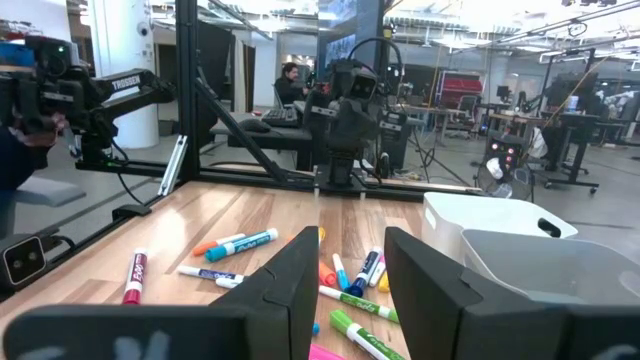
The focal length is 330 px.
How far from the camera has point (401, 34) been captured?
15.197ft

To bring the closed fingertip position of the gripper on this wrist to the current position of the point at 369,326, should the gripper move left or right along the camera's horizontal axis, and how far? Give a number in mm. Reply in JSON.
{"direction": "right", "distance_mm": 41}

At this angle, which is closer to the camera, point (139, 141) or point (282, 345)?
point (282, 345)

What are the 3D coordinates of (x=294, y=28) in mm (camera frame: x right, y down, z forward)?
(-390, -2222, 4673)

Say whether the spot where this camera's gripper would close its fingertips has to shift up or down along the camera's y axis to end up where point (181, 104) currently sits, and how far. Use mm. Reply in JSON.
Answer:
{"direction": "up", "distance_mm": 191}

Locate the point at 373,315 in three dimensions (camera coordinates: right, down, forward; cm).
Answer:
(5.9, 15.2, 36.9)

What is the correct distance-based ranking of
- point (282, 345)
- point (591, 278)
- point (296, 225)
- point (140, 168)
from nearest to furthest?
point (282, 345) → point (591, 278) → point (296, 225) → point (140, 168)

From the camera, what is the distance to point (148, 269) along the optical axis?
16.35 inches

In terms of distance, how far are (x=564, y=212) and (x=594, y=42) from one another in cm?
278.2

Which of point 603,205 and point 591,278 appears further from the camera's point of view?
point 603,205

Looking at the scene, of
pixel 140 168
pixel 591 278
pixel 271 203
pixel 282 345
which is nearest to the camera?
pixel 282 345

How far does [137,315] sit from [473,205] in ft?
2.05

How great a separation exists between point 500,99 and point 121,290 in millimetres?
5328

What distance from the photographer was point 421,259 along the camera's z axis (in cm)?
8.0

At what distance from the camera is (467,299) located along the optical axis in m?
0.06

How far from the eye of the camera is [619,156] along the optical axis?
15.644 ft

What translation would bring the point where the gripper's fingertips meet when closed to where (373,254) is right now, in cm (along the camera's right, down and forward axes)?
(6.5, 8.7, 36.5)

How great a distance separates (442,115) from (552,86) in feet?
4.90

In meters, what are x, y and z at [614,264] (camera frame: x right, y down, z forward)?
(0.356, 0.100, 0.390)

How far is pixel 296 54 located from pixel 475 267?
4970 millimetres

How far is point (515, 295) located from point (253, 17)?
17.330ft

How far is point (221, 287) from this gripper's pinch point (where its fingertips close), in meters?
0.33

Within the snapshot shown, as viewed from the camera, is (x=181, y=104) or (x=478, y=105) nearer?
(x=181, y=104)

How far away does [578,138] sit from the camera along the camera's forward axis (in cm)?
425.1

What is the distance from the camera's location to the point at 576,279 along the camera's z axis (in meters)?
0.42

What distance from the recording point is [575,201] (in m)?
3.76

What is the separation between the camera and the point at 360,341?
12.45 inches
